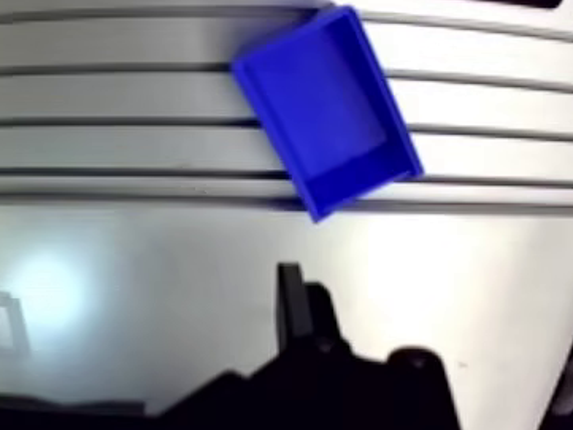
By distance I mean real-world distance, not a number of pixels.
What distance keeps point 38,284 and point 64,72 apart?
22.4 centimetres

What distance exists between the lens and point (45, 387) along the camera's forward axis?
654 mm

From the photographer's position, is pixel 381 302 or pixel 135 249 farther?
pixel 381 302

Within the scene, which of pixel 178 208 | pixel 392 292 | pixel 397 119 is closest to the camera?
pixel 397 119

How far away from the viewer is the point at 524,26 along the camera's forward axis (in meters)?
0.513

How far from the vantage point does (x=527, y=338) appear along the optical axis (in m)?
0.653

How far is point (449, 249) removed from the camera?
1.955 ft

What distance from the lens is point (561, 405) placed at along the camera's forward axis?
2.313 feet

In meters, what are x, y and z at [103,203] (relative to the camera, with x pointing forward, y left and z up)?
(0.555, 0.171, 0.010)

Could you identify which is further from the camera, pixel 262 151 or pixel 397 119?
pixel 262 151

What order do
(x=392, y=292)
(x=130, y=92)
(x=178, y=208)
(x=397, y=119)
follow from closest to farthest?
(x=397, y=119)
(x=130, y=92)
(x=178, y=208)
(x=392, y=292)

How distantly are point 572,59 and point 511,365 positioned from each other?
35.4 cm

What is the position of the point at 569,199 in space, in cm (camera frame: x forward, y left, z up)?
(59.1, -29.8, 1.6)

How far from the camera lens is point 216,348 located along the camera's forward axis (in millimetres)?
630

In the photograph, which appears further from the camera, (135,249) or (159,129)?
(135,249)

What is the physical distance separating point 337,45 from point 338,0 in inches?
1.54

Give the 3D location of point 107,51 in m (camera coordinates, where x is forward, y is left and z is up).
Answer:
(0.502, 0.155, 0.143)

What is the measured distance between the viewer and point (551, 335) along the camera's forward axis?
65.3 cm

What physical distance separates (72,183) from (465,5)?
400mm

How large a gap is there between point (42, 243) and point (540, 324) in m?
0.547

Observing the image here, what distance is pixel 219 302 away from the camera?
0.608 m

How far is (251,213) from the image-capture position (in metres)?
0.566

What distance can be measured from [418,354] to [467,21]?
0.458m
